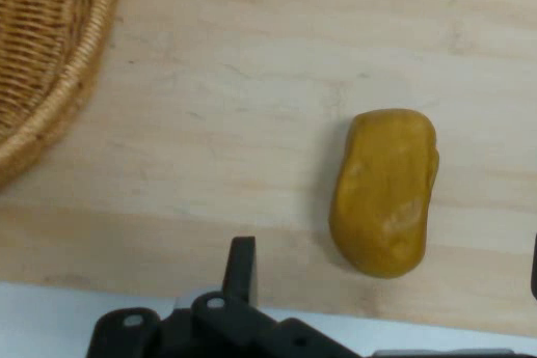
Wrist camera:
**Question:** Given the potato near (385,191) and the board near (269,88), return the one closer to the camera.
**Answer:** the potato

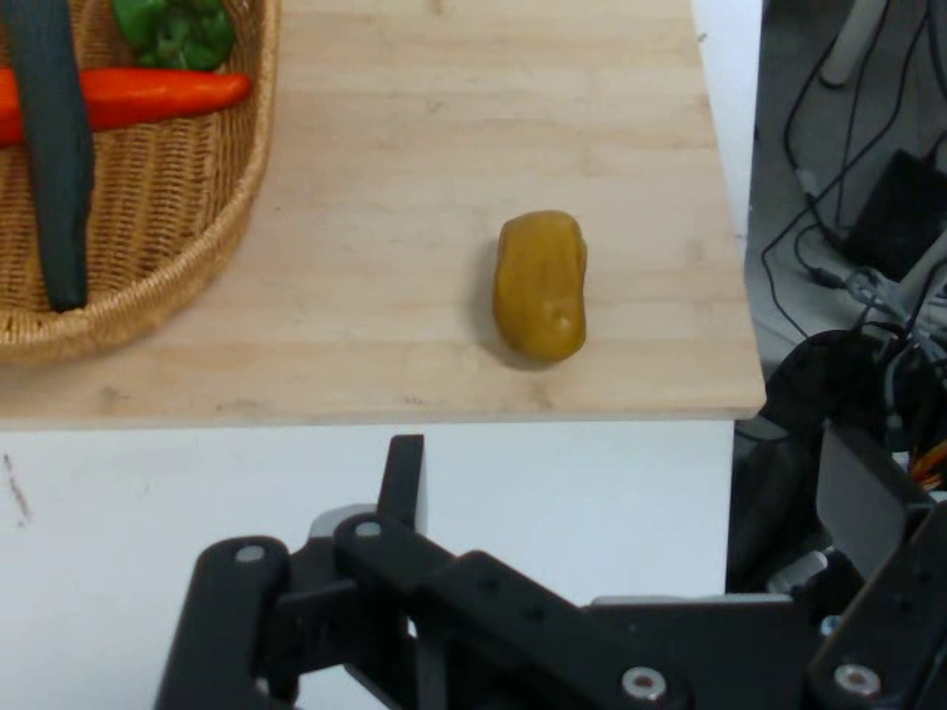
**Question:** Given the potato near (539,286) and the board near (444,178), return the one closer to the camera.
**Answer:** the potato

